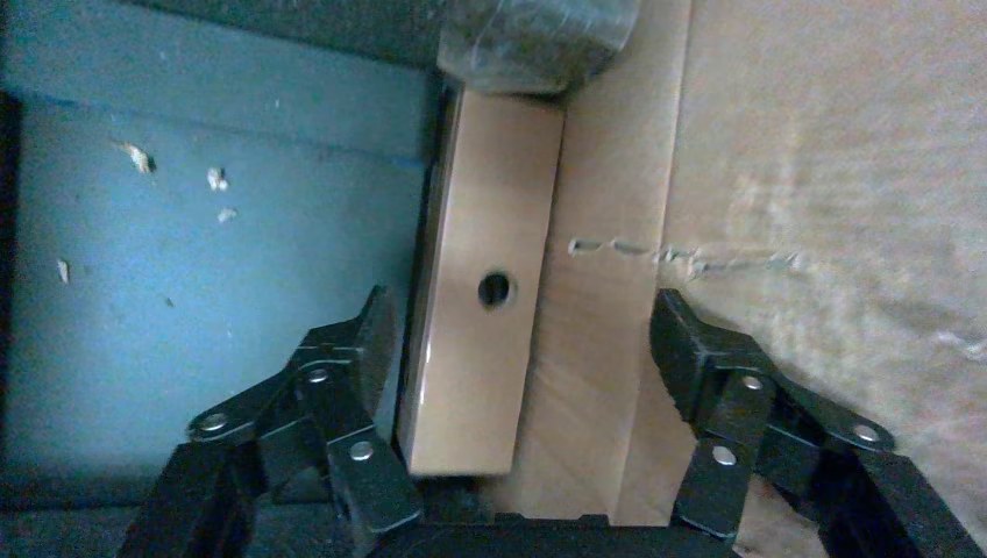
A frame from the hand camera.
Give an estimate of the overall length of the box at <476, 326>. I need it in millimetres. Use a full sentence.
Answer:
In the real world, the longest dimension of the box at <476, 326> is about 165 mm.
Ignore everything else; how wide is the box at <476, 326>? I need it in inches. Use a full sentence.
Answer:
The box at <476, 326> is approximately 2.0 in in width.
